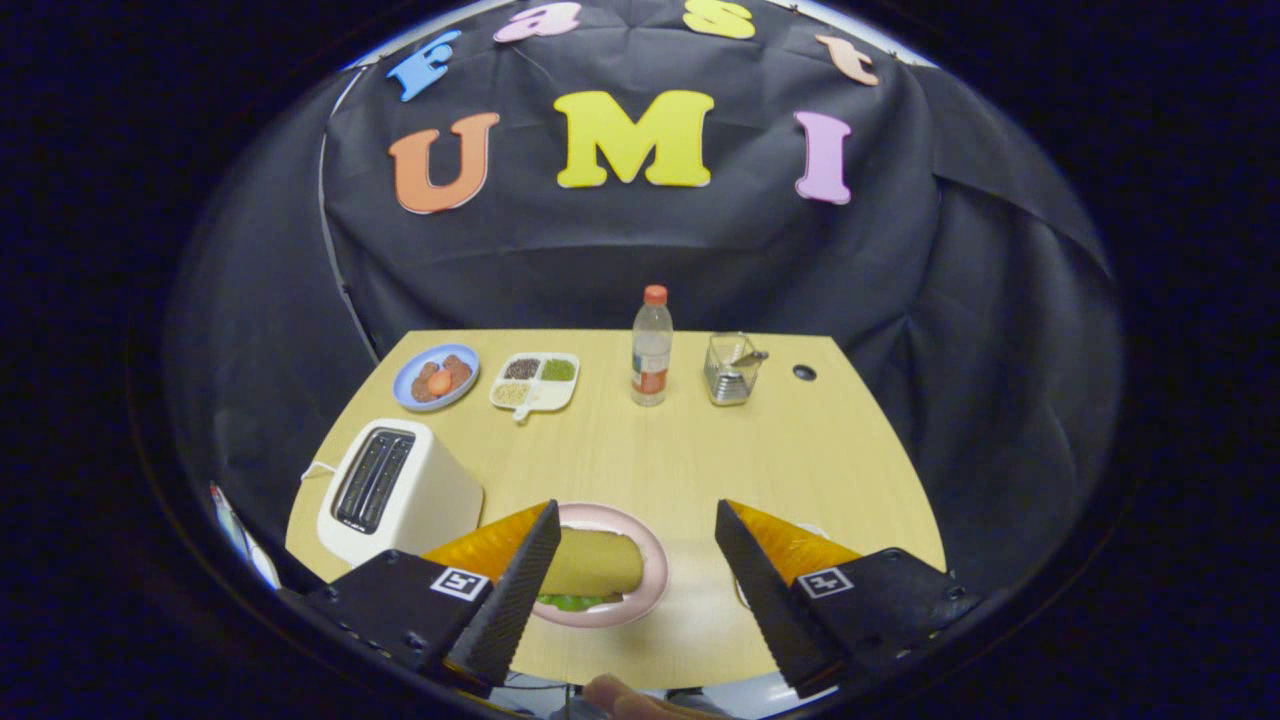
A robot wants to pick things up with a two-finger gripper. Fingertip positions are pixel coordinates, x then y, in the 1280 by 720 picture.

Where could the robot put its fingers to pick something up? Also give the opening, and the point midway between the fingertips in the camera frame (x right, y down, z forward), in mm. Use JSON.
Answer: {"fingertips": [[631, 308], [674, 302]], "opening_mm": 68, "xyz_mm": [6, -100, 457]}

